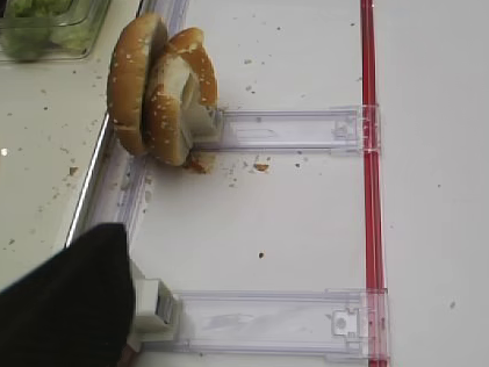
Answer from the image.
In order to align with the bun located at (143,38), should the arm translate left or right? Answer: Left
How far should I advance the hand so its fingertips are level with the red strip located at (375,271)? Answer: 186 mm
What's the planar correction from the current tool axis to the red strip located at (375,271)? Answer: Right 38 mm; down 143 mm
